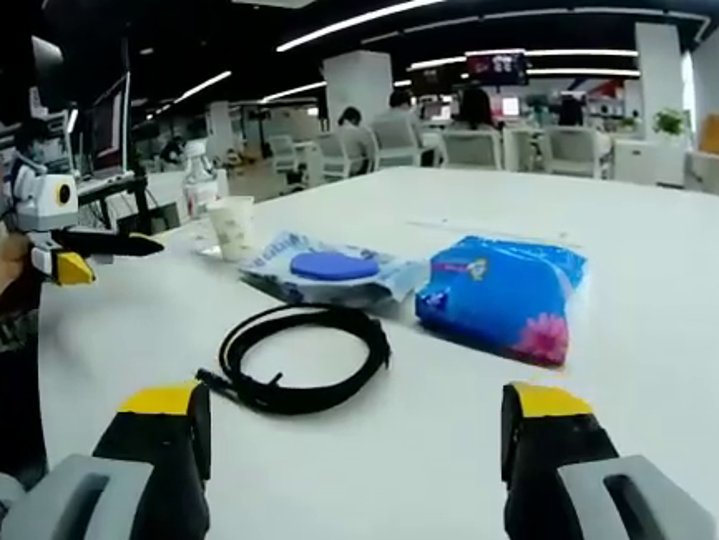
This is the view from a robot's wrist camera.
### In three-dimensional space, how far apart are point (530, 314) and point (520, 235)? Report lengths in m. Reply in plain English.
About 0.306 m, straight-line.

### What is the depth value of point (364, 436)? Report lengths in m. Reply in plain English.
Point (364, 436) sits about 0.204 m away.

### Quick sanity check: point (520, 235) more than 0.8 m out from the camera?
No.

